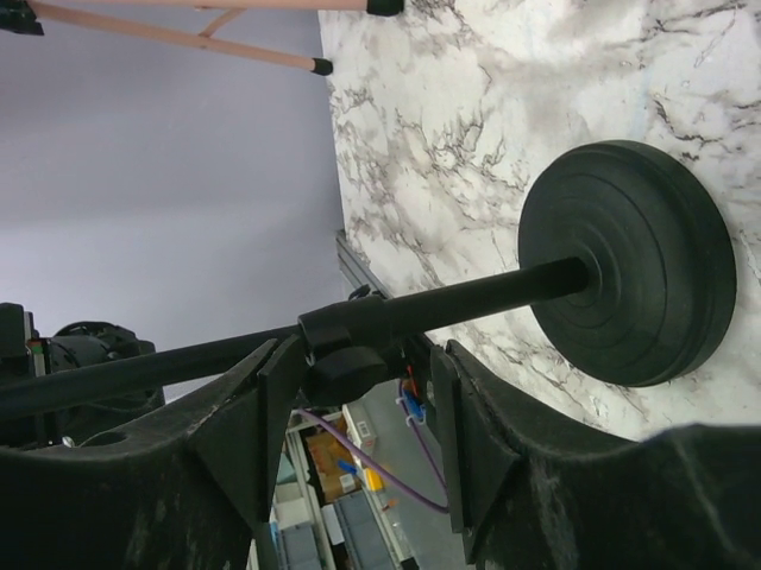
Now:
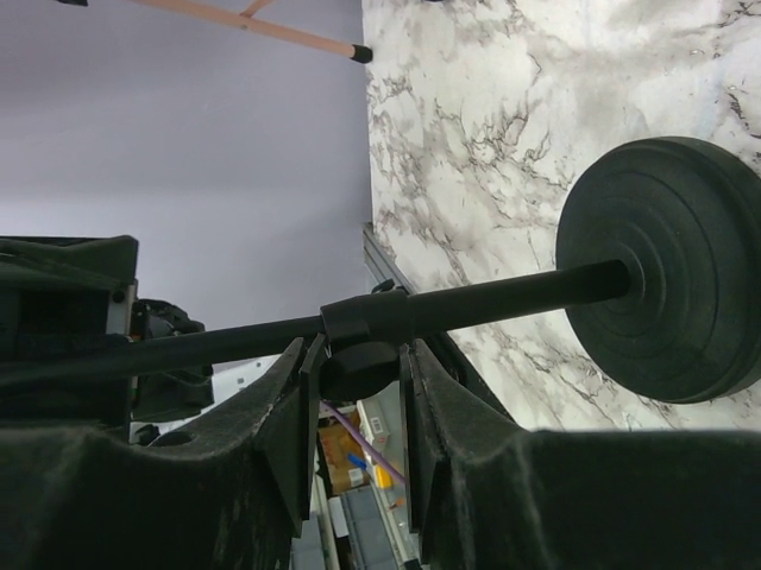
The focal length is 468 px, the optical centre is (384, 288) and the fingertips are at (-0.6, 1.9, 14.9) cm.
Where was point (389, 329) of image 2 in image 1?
[369, 334]
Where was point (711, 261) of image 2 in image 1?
[658, 253]
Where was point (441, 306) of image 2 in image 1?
[418, 309]
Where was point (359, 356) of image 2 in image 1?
[342, 362]
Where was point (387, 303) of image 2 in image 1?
[365, 308]
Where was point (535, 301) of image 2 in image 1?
[504, 299]
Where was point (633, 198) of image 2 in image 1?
[585, 199]
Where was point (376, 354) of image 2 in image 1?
[358, 358]
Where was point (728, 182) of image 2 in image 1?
[667, 180]
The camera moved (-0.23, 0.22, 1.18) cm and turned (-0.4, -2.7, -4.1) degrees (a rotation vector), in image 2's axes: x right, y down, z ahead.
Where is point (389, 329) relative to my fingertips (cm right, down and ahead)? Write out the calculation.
In image 1: (369, 334)
Lens distortion: small
Corrected for the turn = (369, 334) rotated by (0.4, 2.7, 4.1) degrees = (388, 330)
Parallax in x = 388 - 389 = -1 px, too small to triangulate
Depth ≈ 15.8 cm
Right of the camera = (x - centre x) × depth / focal length = (389 - 384) × 15.8 / 468 = 0.2 cm
Down from the camera = (y - centre y) × depth / focal length = (329 - 288) × 15.8 / 468 = 1.4 cm
Offset = (right, down, depth) - fingertips = (0.2, 1.4, 15.8) - (-0.6, 1.9, 14.9) = (0.8, -0.5, 0.9) cm
If I closed now, would that point be between the fingertips? maybe
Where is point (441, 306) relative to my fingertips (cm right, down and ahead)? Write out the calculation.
In image 1: (418, 309)
Lens distortion: small
Corrected for the turn = (418, 309) rotated by (0.4, 2.7, 4.1) degrees = (439, 309)
Parallax in y = 309 - 306 = 3 px, too small to triangulate
Depth ≈ 16.8 cm
Right of the camera = (x - centre x) × depth / focal length = (441 - 384) × 16.8 / 468 = 2.0 cm
Down from the camera = (y - centre y) × depth / focal length = (306 - 288) × 16.8 / 468 = 0.6 cm
Offset = (right, down, depth) - fingertips = (2.0, 0.6, 16.8) - (-0.6, 1.9, 14.9) = (2.6, -1.3, 1.9) cm
If I closed now, would that point be between the fingertips? no
